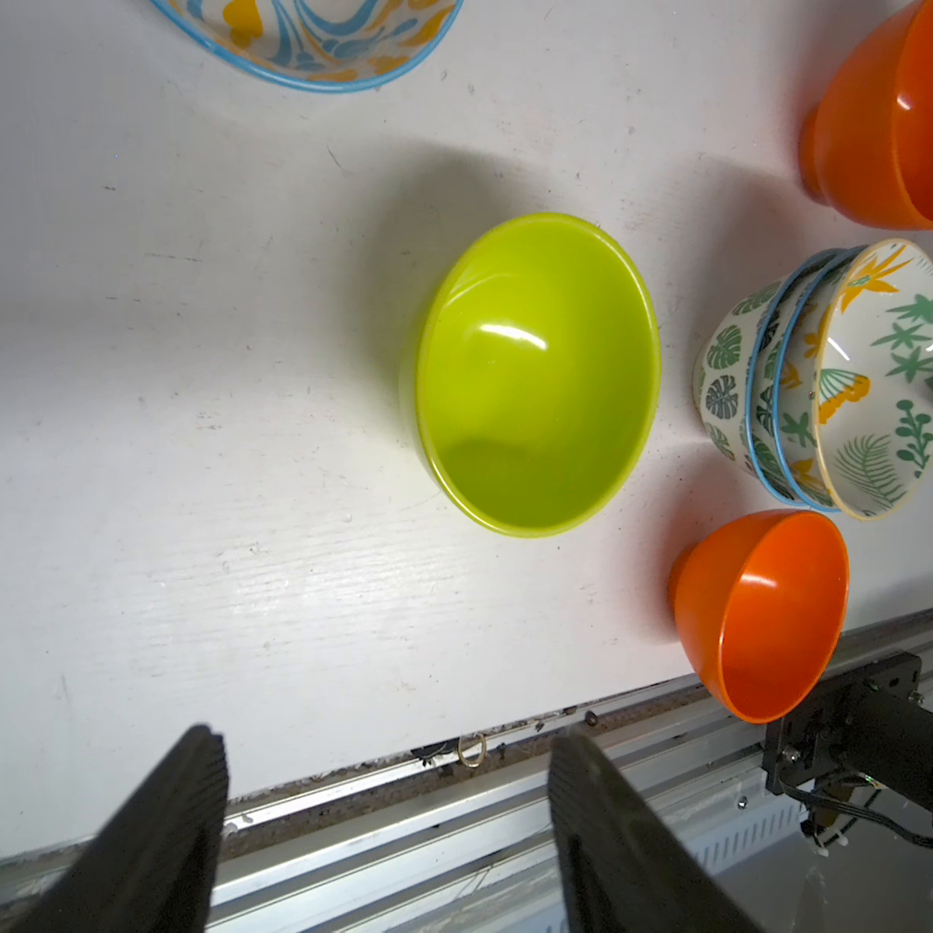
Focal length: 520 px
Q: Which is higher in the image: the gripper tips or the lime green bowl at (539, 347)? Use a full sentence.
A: The lime green bowl at (539, 347) is higher in the image.
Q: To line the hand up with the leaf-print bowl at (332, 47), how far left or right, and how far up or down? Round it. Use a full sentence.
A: To aim the arm at the leaf-print bowl at (332, 47), jog it 2 centimeters left and 13 centimeters up.
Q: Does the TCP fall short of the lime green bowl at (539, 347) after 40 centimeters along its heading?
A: no
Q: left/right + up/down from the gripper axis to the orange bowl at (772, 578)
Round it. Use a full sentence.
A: In the end effector's frame, pointing the fingers straight at the orange bowl at (772, 578) calls for a shift of 23 centimeters right and 12 centimeters down.
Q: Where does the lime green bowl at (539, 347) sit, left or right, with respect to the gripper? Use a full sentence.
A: The lime green bowl at (539, 347) is positioned to the gripper's right.
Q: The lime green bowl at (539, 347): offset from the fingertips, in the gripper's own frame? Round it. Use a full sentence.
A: The TCP reaches the lime green bowl at (539, 347) after a tool-frame translation of 7 centimeters right, 2 centimeters up and 17 centimeters forward.
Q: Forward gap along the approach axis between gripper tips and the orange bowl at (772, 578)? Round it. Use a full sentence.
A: Ignoring sideways offset, the orange bowl at (772, 578) is ahead of the fingertips along the approach axis by 19 centimeters.
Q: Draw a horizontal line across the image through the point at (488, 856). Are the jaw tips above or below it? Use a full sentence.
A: The jaw tips appear above the point at (488, 856) in the image.
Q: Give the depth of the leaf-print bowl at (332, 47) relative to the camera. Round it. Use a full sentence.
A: The leaf-print bowl at (332, 47) lies at roughly 19 centimeters from the camera.
